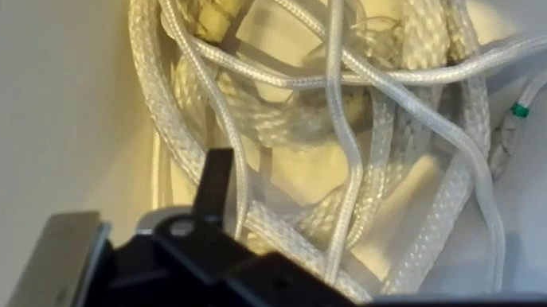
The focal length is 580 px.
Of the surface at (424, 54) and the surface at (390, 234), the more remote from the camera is the surface at (390, 234).
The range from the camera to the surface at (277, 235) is 11 inches.
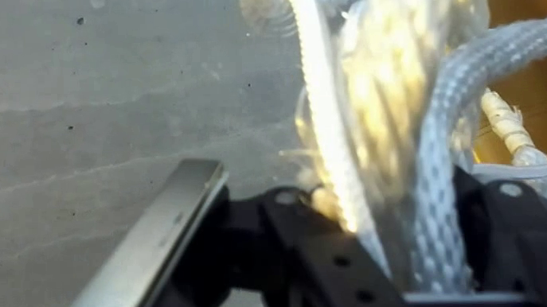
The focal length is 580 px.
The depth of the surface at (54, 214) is 17 inches.
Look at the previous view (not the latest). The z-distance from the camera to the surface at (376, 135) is 10 inches.
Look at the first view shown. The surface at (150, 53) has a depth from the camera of 11 inches.
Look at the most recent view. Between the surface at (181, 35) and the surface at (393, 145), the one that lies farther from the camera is the surface at (181, 35).
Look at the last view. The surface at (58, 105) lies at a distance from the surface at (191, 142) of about 5 inches.
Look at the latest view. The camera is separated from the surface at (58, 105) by 18 inches.
